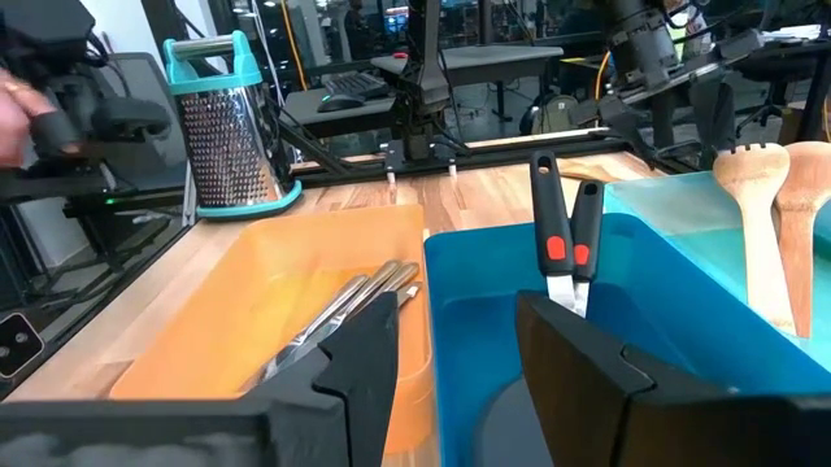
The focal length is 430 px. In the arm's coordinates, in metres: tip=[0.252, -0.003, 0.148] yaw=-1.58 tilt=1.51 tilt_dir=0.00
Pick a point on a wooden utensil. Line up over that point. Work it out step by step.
Wooden utensil: pixel (803, 195)
Going straight down, the gripper lands: below the image
Offset right in the image ≈ 0.295 m
Offset up in the image ≈ 0.238 m
Image right, in the arm's axes = (cos(yaw), sin(yaw)) = (cos(-1.58), sin(-1.58)) = (-0.009, -1.000)
Image up, in the arm's axes = (-sin(yaw), cos(yaw)) = (1.000, -0.009)
Move = offset right × image right + offset up × image up = 0.295 × (-0.009, -1.000) + 0.238 × (1.000, -0.009) = (0.235, -0.297) m
Target = tip + move = (0.252, -0.003) + (0.235, -0.297) = (0.487, -0.300) m
Length of the move = √(0.235² + (-0.297)²) = 0.379 m
Lined up already (within 0.02 m)? 0.379 ≥ 0.02, so no
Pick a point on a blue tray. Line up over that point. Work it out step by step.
Blue tray: pixel (658, 304)
Going straight down, the gripper lands: below the image
Offset right in the image ≈ 0.155 m
Offset up in the image ≈ 0.183 m
Image right, in the arm's axes = (cos(yaw), sin(yaw)) = (cos(-1.58), sin(-1.58)) = (-0.009, -1.000)
Image up, in the arm's axes = (-sin(yaw), cos(yaw)) = (1.000, -0.009)
Move = offset right × image right + offset up × image up = 0.155 × (-0.009, -1.000) + 0.183 × (1.000, -0.009) = (0.182, -0.157) m
Target = tip + move = (0.252, -0.003) + (0.182, -0.157) = (0.434, -0.160) m
Length of the move = √(0.182² + (-0.157)²) = 0.240 m
Lined up already (within 0.02 m)? 0.240 ≥ 0.02, so no
